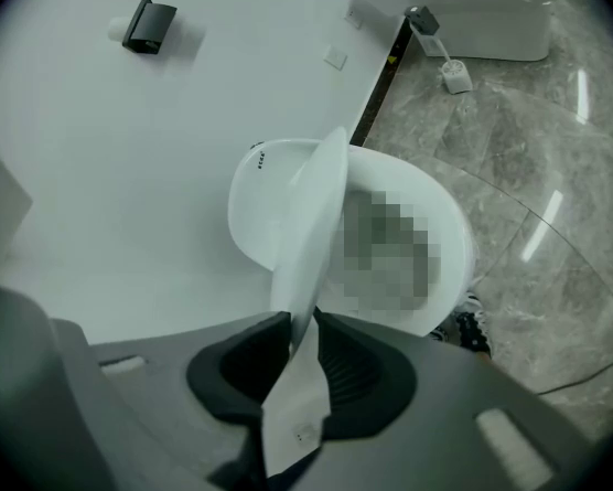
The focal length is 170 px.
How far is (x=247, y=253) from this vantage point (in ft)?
1.720

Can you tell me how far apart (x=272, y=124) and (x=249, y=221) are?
1.418 ft

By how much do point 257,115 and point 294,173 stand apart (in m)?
0.345

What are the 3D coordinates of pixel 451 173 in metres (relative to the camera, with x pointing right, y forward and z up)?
(0.531, 0.459, 0.249)

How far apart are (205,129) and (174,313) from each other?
852 millimetres

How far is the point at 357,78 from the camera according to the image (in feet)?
1.794

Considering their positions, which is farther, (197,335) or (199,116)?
(199,116)

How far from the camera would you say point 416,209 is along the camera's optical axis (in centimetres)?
22.7

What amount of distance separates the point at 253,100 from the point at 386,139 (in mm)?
635

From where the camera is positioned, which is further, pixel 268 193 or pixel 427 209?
pixel 268 193

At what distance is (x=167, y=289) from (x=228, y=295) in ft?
1.148

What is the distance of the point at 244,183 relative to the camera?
447 mm

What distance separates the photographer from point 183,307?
72.5 centimetres

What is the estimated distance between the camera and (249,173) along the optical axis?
438 millimetres

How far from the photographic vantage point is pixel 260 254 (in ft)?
1.745

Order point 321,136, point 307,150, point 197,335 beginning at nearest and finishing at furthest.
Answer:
point 197,335 → point 307,150 → point 321,136

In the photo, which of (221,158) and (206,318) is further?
(206,318)

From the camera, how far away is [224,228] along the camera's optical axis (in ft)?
2.621

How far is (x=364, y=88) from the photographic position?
59.0 centimetres

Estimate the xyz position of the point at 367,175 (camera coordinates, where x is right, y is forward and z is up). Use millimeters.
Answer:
(118, 290, 131)

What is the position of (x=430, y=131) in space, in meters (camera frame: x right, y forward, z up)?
(0.515, 0.498, 0.455)

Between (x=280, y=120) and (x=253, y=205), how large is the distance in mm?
411

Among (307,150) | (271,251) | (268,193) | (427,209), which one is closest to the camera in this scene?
(427,209)
